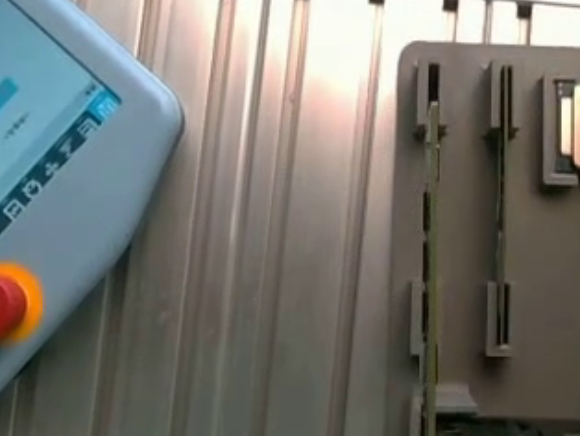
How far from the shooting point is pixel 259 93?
39.0 centimetres

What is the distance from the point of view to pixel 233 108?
0.391 metres

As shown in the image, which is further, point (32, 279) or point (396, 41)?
point (396, 41)

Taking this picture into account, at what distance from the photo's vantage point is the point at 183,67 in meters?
0.395

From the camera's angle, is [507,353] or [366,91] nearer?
[507,353]

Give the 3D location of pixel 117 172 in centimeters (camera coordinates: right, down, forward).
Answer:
(-8.0, -2.1, 35.5)

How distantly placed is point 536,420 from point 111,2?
304mm

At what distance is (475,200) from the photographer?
36.3cm

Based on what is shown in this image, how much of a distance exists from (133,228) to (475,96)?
0.182m

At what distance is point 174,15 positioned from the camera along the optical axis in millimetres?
398

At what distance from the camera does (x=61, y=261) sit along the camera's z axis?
1.166ft

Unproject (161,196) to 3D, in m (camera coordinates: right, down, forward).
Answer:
(-0.065, -0.011, 0.391)

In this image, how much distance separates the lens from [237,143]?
0.390 metres

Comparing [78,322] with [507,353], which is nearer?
[507,353]

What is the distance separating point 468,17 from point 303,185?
126 millimetres

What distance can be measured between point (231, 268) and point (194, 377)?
0.058 metres

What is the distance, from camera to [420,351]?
0.345m

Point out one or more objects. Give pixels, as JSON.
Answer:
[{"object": "ram", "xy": [433, 307]}]
